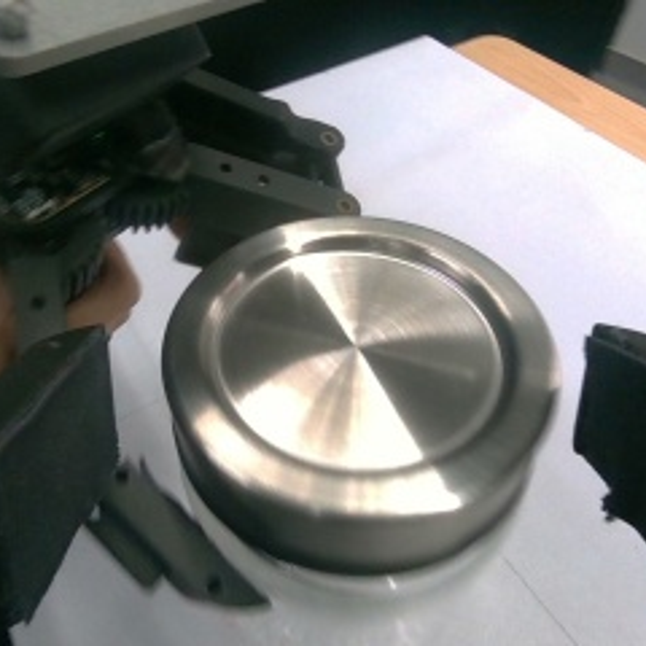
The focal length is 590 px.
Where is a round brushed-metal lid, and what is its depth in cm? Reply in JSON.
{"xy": [362, 378], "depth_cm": 11.0}
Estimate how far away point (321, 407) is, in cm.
10.7
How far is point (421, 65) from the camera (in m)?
0.54
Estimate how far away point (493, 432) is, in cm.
10.3
